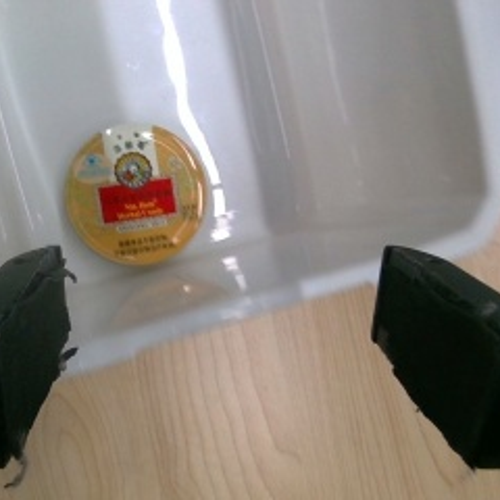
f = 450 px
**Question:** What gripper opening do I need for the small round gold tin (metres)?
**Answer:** 0.07 metres

